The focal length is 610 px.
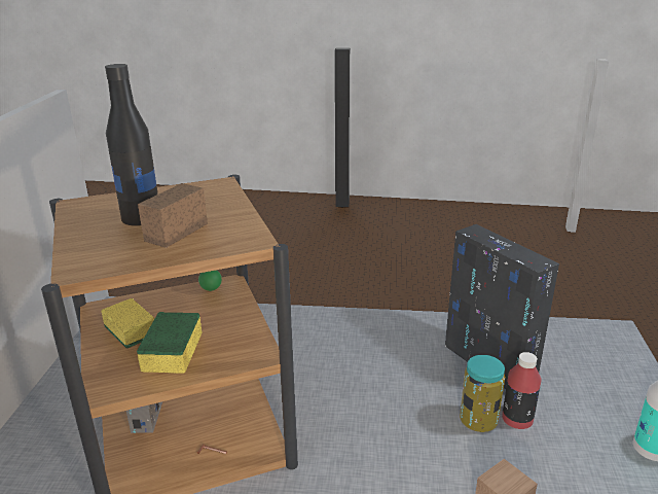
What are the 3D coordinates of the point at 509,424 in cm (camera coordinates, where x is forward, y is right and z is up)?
(113.0, 33.4, -32.8)

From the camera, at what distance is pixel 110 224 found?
3.053ft

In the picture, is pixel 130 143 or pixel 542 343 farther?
pixel 542 343

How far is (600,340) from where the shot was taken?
4.473 feet

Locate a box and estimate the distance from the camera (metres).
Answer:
[498,297], 1.168 metres

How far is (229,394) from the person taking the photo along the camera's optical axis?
3.902 feet

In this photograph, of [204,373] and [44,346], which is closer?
[204,373]

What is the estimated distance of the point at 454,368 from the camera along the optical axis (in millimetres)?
1279

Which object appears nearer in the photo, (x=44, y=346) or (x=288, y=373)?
(x=288, y=373)

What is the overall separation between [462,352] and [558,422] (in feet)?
0.794

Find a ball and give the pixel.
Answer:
[210,280]

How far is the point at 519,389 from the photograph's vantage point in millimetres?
1086

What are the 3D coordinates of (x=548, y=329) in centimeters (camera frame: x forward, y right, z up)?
(140.0, 50.3, -19.0)

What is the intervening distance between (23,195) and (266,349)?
59.1 centimetres

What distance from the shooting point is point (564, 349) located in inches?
52.54

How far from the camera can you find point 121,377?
3.036 ft

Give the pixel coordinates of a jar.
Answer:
(482, 393)

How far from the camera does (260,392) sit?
119.4 centimetres

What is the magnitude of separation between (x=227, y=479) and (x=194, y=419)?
0.509ft

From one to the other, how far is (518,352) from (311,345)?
1.464 ft
